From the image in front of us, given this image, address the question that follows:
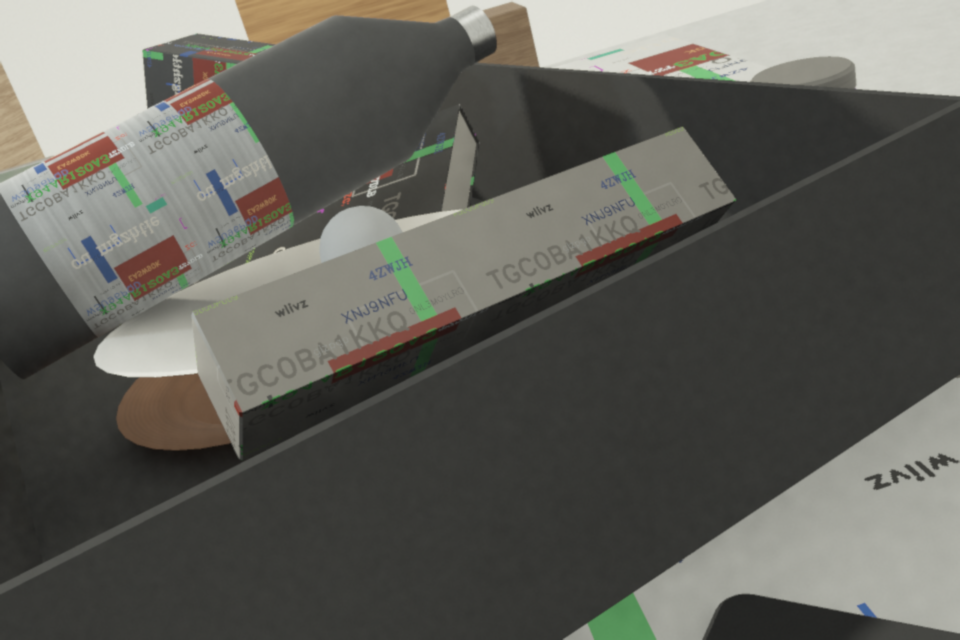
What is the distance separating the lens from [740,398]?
0.35 metres

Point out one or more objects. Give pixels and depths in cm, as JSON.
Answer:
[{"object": "box", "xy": [442, 288], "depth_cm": 31.9}]

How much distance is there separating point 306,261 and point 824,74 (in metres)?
0.31

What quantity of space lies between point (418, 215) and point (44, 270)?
0.683 feet

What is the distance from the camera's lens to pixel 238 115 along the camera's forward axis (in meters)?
0.47

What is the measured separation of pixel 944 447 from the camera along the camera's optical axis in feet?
1.24

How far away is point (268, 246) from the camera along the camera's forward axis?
61.0 cm

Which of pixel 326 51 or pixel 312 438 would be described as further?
pixel 326 51

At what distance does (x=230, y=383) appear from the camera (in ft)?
0.94

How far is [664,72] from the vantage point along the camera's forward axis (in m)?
1.04

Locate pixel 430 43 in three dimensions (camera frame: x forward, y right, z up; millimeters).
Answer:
(520, -27, 151)

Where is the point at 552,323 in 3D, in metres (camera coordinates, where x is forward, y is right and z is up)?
(0.300, 0.023, -0.001)

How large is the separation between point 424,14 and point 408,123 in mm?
1776

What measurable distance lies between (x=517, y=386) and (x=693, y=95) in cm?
27.6

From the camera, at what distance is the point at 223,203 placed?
0.47m

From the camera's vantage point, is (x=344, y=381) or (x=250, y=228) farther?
(x=250, y=228)

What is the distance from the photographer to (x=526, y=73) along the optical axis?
25.54 inches

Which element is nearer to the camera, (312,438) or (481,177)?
(312,438)
